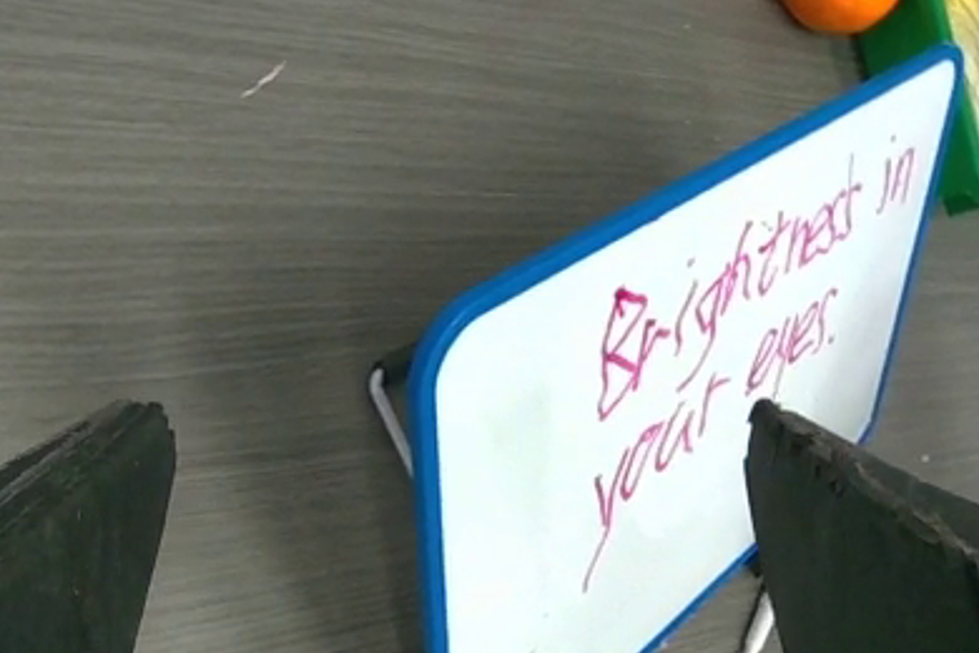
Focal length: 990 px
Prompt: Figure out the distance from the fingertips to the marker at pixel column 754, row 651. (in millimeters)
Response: About 364 mm

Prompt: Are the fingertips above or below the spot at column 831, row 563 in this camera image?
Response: Above

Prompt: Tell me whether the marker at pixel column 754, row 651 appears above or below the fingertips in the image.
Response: Below

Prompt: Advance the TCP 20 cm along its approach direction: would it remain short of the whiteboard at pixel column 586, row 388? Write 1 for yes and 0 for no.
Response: 0

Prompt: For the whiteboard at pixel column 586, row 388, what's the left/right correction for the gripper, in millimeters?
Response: 34 mm right

